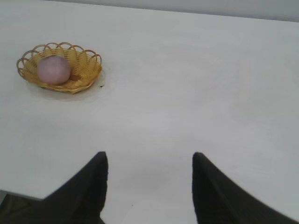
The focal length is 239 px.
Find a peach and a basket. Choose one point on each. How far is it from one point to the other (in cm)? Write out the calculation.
Peach: pixel (54, 70), depth: about 44.3 cm
Basket: pixel (87, 70), depth: about 48.9 cm
Gap across the image: about 4.8 cm
Depth gap = 48.9 - 44.3 = 4.6 cm
Straight-line distance = sqrt(gap across the image^2 + depth gap^2) = sqrt(4.8^2 + 4.6^2) = 6.6 cm
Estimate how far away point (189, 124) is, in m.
0.41
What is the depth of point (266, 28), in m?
0.60
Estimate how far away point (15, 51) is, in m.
0.55
